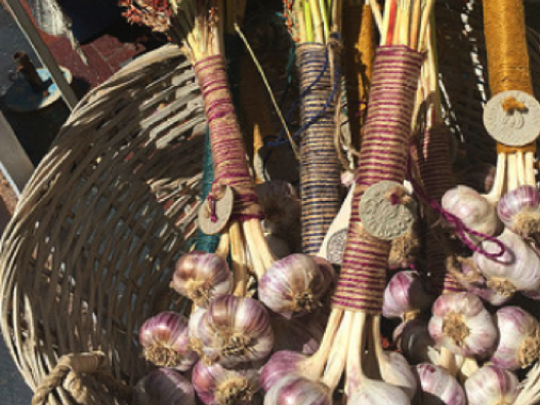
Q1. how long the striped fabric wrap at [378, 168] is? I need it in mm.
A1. 187 millimeters

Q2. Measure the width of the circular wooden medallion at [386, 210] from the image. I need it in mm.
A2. 39 millimeters

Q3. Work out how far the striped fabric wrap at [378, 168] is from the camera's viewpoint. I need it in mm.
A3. 675 millimeters

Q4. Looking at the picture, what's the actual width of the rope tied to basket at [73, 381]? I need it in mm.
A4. 33 millimeters

